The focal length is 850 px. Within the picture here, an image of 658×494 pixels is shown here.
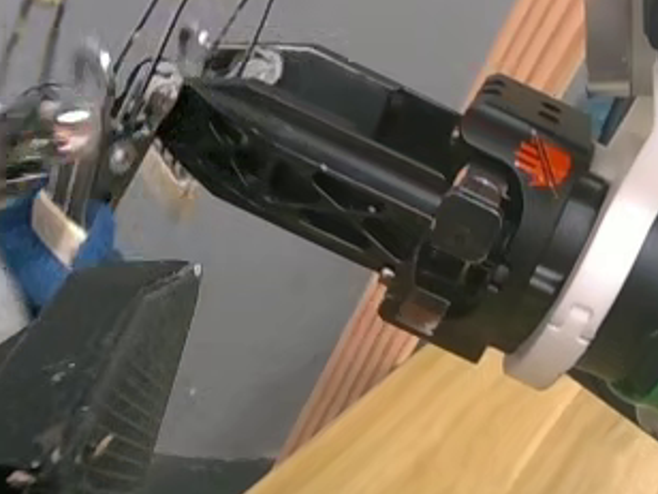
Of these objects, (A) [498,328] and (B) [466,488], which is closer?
(A) [498,328]

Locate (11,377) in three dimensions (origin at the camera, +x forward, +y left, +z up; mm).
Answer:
(72, 26, -11)

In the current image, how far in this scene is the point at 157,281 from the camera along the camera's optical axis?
0.090 metres

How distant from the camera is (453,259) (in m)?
0.175

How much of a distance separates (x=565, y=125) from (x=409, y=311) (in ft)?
0.175

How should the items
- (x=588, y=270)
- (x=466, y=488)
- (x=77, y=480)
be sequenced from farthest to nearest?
(x=466, y=488), (x=588, y=270), (x=77, y=480)

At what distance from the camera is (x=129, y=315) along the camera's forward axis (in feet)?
0.265

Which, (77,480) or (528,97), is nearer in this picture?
(77,480)

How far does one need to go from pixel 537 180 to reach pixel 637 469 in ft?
1.334

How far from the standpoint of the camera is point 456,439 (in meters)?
0.477

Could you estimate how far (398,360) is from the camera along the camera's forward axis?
21.04 inches

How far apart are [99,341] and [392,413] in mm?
412

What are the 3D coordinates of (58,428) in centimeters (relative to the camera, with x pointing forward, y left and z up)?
(6.7, 2.1, -1.4)

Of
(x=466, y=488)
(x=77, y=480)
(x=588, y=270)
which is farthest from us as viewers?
(x=466, y=488)

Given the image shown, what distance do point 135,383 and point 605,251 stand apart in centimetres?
12.1

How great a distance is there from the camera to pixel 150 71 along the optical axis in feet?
0.553

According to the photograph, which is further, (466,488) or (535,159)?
(466,488)

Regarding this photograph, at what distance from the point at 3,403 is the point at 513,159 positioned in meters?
0.126

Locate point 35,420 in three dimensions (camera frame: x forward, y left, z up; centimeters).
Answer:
(6.8, 2.3, -1.4)

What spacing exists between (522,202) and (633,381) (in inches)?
2.14

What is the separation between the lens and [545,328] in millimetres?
179

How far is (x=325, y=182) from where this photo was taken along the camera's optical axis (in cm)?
17.4

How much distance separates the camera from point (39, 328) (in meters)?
0.078
